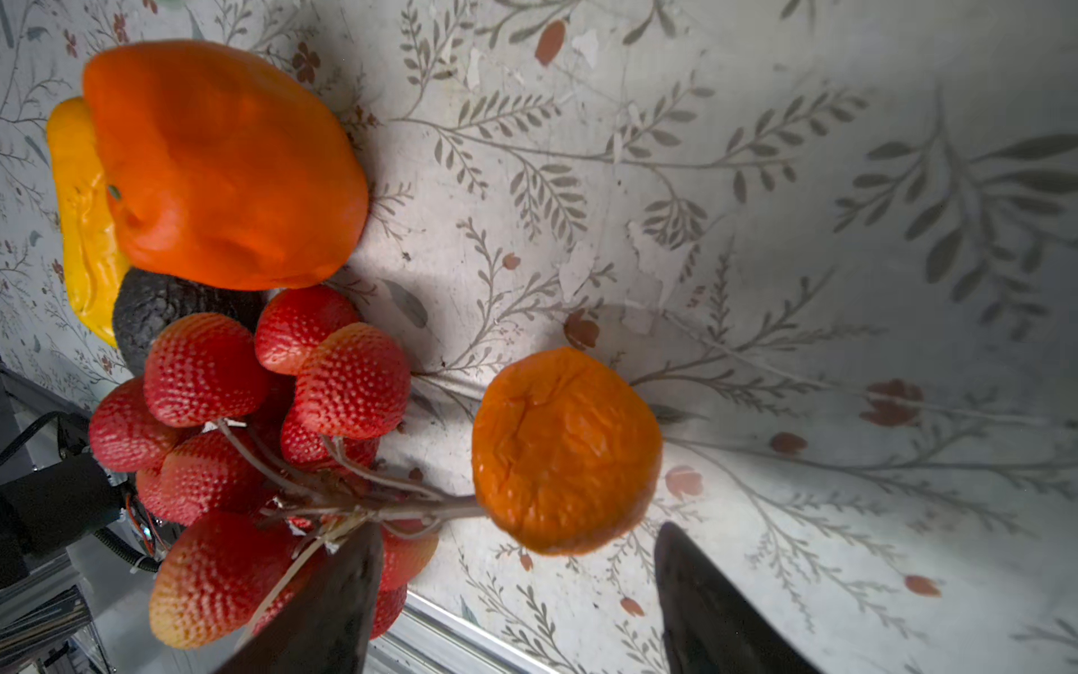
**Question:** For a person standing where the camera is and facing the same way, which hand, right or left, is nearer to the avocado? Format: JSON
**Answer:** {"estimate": "left"}

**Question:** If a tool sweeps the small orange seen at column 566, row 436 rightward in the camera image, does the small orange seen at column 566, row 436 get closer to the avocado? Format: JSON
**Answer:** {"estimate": "no"}

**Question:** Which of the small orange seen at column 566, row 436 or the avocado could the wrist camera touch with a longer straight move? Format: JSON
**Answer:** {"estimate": "the avocado"}

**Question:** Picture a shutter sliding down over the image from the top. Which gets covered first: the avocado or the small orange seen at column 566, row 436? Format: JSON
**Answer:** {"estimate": "the avocado"}

